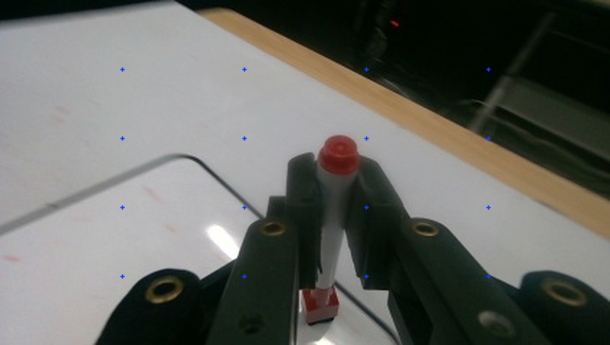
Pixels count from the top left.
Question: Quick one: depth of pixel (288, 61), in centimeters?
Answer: Approximately 42.0 centimeters.

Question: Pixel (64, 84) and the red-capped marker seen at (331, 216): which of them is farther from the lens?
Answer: Pixel (64, 84) lies farther out.

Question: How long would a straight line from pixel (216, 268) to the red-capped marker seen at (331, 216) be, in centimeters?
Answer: The distance is about 10.9 centimeters.

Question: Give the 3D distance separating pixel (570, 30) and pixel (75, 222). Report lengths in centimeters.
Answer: About 158.2 centimeters.

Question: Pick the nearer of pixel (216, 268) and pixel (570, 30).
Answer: Pretty sure it's pixel (216, 268).

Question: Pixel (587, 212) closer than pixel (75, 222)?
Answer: nope

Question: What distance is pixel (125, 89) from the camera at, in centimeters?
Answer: I'd estimate 29.2 centimeters.

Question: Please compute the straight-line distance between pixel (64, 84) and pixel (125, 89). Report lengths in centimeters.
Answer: My estimate is 5.3 centimeters.

